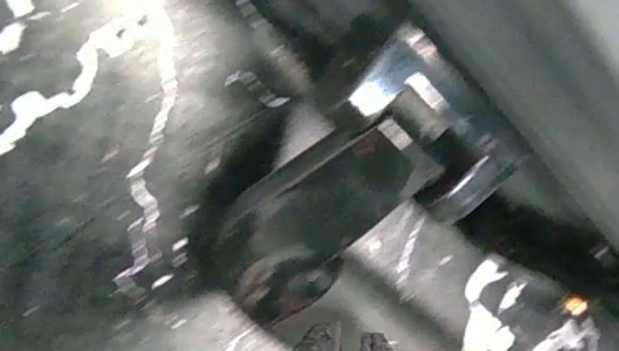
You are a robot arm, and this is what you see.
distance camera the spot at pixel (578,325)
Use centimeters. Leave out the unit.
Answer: 21.1
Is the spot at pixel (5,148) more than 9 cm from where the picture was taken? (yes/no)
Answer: yes
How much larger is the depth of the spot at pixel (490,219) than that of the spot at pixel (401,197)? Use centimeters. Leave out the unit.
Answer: 4.3
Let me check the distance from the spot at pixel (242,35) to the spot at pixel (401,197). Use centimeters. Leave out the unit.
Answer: 4.9
